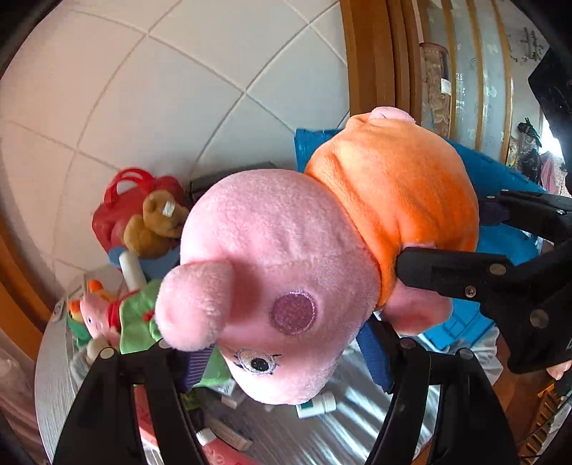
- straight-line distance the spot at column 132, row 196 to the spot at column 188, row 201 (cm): 17.3
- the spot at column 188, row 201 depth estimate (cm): 58.7
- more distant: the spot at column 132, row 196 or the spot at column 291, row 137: spot at column 291, row 137
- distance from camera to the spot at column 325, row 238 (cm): 8.0
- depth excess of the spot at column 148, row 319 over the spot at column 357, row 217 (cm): 19.0
